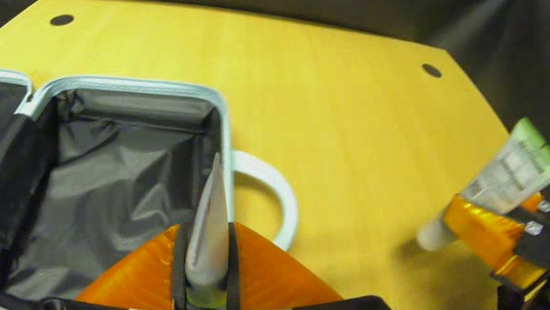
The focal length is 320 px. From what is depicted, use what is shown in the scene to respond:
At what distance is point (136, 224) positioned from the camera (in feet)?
0.930

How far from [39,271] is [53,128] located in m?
0.192

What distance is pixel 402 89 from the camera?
0.580 metres

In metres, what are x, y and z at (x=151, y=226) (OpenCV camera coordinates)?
(-0.118, 0.085, 0.287)

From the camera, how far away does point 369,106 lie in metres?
0.517

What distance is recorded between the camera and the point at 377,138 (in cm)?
46.9

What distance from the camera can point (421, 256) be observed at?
350 mm

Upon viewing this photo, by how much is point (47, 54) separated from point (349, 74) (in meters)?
0.567

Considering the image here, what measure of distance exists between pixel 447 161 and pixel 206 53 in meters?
0.472

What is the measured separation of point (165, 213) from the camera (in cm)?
30.0

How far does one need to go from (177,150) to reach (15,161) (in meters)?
0.184

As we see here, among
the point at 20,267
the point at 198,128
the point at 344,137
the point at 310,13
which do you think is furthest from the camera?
the point at 310,13

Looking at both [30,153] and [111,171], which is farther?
[111,171]

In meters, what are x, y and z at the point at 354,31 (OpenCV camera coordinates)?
(0.212, -0.332, 0.704)

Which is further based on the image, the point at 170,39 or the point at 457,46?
the point at 457,46

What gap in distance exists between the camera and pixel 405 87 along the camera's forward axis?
58.7 cm

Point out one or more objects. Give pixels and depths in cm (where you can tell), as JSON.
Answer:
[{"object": "pale tube", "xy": [208, 218]}, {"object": "small pale blue suitcase", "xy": [133, 84], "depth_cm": 31.9}]

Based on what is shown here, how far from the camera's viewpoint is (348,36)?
67.7 centimetres
